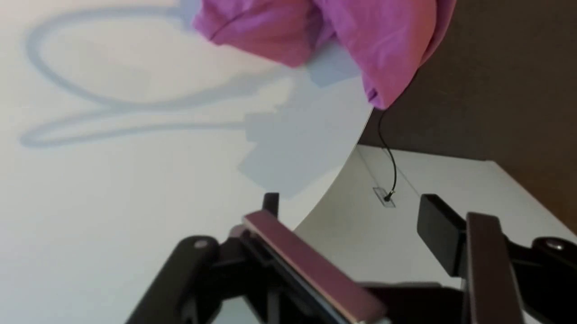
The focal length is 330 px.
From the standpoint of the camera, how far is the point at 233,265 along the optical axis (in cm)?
10.8

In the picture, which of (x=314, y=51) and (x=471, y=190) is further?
(x=471, y=190)

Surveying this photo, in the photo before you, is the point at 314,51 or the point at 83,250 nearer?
the point at 314,51

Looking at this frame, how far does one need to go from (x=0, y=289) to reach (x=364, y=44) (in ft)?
1.599

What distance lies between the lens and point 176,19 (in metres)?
0.240

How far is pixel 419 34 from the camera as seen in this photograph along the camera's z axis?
0.920 ft

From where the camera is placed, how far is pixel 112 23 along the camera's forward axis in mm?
230

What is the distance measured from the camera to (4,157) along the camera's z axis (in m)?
0.275

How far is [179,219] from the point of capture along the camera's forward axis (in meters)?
0.397

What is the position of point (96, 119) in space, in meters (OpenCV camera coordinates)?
(-0.161, -0.037, 0.276)

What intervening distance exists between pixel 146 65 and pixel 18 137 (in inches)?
4.69

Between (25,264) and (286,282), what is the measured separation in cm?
41.5

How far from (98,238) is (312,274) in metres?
0.368

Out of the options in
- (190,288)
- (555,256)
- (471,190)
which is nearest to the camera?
(190,288)

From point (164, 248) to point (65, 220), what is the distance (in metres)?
0.117

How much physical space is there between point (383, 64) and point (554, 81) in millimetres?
2133

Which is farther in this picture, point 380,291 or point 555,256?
point 555,256

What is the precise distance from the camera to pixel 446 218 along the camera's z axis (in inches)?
5.47

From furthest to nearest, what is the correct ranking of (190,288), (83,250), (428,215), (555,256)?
(83,250), (428,215), (555,256), (190,288)

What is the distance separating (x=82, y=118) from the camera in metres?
0.268

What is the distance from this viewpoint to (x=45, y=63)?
23.5 cm

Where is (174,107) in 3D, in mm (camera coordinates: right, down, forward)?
(-101, -49, 289)

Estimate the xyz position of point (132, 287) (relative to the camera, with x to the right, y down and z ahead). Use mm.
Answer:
(-219, 173, 460)
